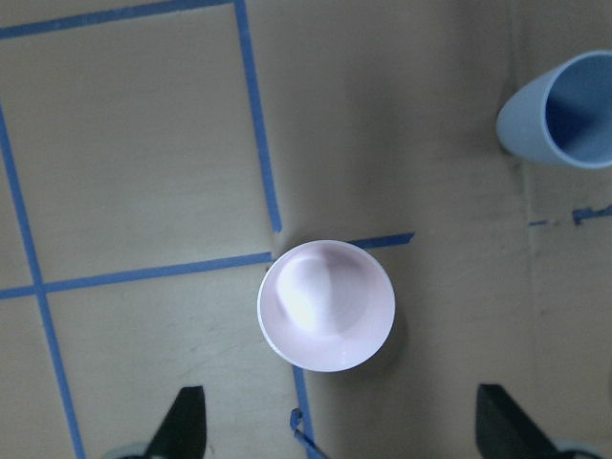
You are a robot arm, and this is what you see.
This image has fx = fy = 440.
**In this image, is the point at column 50, row 120 over 28 cm away from the camera?
A) No
B) Yes**
B)

**How much distance separates the camera from the point at column 526, row 260?
A) 42.1 cm
B) 21.7 cm**
A)

**From where this photo was taken, how far away is the point at column 78, row 132?
A) 40.9 cm
B) 10.8 cm
C) 21.0 cm**
A)

**Where along the depth axis is the point at column 418, row 23, counting from the camera?
A) 39.1 cm
B) 20.5 cm**
A)

**i need the depth for the point at column 220, row 96
A) 40.2 cm
B) 26.8 cm**
A)

**Distance from the point at column 520, row 250 to the point at column 220, row 96?
A) 31.5 cm
B) 55.2 cm**
A)

**Depth estimate for the point at column 159, row 364, please.
A) 44.1 cm
B) 22.0 cm**
A)

**camera to the point at column 520, row 250 distance pls
A) 42.0 cm
B) 68.6 cm
C) 112.1 cm**
A)

